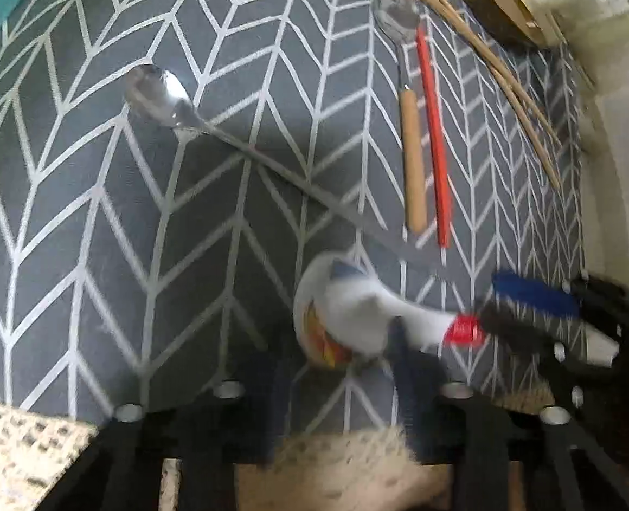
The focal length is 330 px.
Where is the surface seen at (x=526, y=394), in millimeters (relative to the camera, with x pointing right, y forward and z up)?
(159, 201, -109)

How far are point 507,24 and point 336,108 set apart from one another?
243 mm

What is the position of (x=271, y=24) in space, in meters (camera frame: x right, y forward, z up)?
(-0.025, 0.144, 0.121)

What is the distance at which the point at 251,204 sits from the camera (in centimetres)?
13.0

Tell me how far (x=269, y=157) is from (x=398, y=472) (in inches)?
6.60

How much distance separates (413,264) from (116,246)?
0.438ft

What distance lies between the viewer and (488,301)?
18.8 centimetres

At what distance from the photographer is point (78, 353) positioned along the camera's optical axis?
0.094 metres

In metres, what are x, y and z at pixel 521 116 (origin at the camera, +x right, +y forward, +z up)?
(0.189, 0.244, 0.127)

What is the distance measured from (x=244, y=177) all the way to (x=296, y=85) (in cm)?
5.6

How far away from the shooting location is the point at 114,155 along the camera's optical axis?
0.353ft

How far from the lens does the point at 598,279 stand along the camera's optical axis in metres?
0.171

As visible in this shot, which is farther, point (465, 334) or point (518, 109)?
point (518, 109)

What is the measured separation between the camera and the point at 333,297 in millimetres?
135

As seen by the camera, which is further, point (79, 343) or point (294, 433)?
point (294, 433)

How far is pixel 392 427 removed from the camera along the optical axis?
0.479ft

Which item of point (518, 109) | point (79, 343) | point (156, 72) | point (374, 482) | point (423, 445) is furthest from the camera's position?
point (518, 109)

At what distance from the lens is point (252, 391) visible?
8.2 centimetres

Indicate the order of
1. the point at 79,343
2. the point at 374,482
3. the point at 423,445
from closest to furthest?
the point at 423,445 < the point at 79,343 < the point at 374,482

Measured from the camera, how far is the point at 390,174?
162mm

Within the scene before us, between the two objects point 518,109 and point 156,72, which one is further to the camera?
point 518,109

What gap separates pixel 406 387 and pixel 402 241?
89mm

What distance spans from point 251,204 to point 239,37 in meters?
0.087
